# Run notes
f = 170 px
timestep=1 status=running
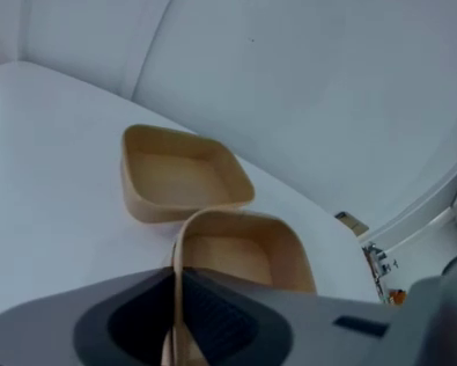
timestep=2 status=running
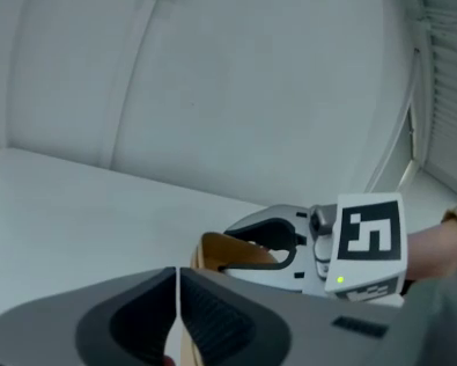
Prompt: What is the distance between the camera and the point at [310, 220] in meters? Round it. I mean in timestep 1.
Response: Approximately 0.43 m.

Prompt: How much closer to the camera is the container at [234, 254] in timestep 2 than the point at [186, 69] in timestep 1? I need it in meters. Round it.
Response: 0.08 m.

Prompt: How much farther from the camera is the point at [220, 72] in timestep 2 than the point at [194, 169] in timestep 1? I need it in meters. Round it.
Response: 0.16 m.

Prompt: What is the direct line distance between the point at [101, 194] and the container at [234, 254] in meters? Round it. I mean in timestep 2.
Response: Approximately 0.27 m.

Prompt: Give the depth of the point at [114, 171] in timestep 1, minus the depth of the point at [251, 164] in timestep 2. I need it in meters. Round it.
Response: -0.44 m.

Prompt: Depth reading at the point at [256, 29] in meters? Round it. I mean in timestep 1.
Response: Approximately 0.28 m.

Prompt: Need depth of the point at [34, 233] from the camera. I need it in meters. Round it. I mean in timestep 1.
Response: Approximately 0.09 m.

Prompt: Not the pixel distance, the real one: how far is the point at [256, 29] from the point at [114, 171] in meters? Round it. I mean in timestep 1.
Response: Approximately 0.36 m.

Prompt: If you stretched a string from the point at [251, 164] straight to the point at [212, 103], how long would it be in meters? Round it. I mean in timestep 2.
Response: Approximately 0.25 m.

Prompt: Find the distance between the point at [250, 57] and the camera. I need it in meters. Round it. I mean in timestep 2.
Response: Approximately 0.44 m.

